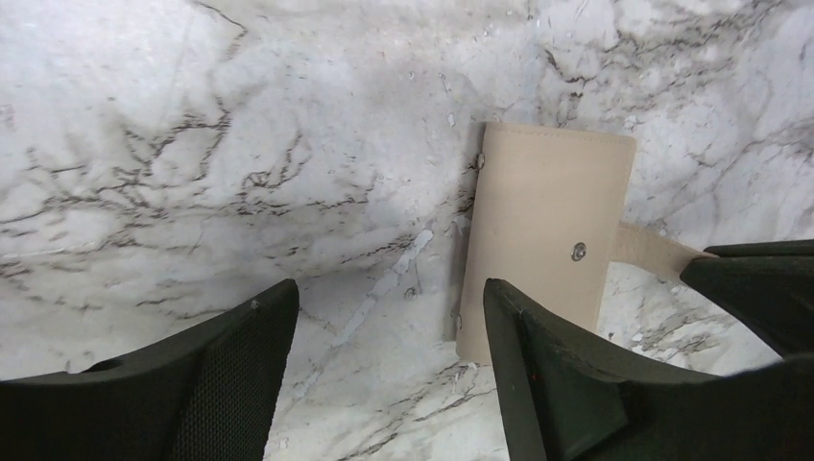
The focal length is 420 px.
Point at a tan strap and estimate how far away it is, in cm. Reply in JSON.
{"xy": [645, 250], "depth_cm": 20.2}
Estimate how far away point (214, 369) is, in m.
0.084
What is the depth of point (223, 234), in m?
0.145
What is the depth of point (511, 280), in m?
0.179
